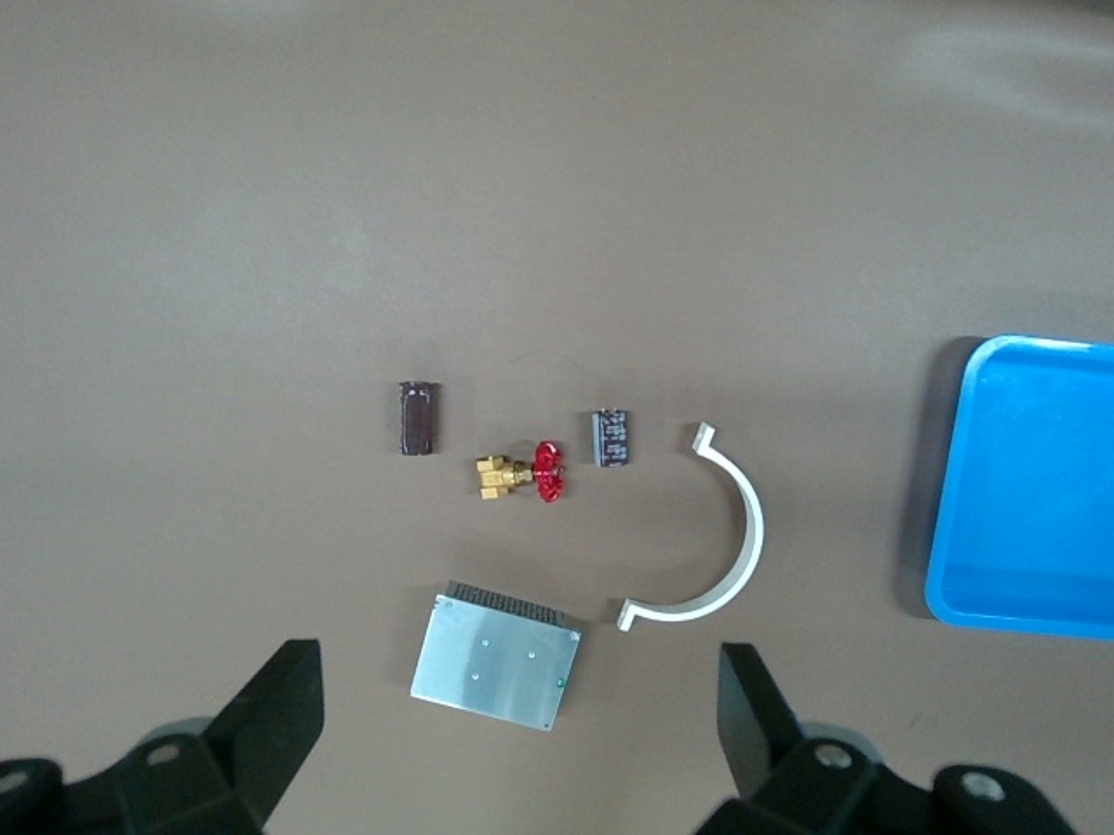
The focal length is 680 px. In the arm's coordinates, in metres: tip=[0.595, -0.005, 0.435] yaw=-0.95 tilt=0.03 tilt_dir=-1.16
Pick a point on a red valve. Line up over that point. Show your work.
Red valve: pixel (547, 456)
Spot straight below the gripper: (536, 454)
Offset right in the image ~ 0.010 m
Offset up in the image ~ -0.002 m
Image right, in the arm's axes = (cos(yaw), sin(yaw)) = (cos(-0.95), sin(-0.95)) = (0.582, -0.813)
Image up, in the arm's axes = (-sin(yaw), cos(yaw)) = (0.813, 0.582)
Move = offset right * image right + offset up * image up = 0.010 * (0.582, -0.813) + (-0.002) * (0.813, 0.582) = (0.004, -0.009) m
Goal = tip + move = (0.595, -0.005) + (0.004, -0.009) = (0.599, -0.014) m
Length of the move = sqrt(0.004**2 + (-0.009)**2) = 0.010 m
Lined up before the move (within 0.02 m)? 0.010 < 0.02, so yes
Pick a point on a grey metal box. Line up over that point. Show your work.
Grey metal box: pixel (496, 651)
Spot straight below the gripper: (536, 454)
Offset right in the image ~ -0.039 m
Offset up in the image ~ -0.173 m
Image right, in the arm's axes = (cos(yaw), sin(yaw)) = (cos(-0.95), sin(-0.95)) = (0.582, -0.813)
Image up, in the arm's axes = (-sin(yaw), cos(yaw)) = (0.813, 0.582)
Move = offset right * image right + offset up * image up = -0.039 * (0.582, -0.813) + (-0.173) * (0.813, 0.582) = (-0.163, -0.069) m
Goal = tip + move = (0.595, -0.005) + (-0.163, -0.069) = (0.432, -0.074) m
Length of the move = sqrt((-0.163)**2 + (-0.069)**2) = 0.177 m
Lined up before the move (within 0.02 m)? 0.177 >= 0.02, so no
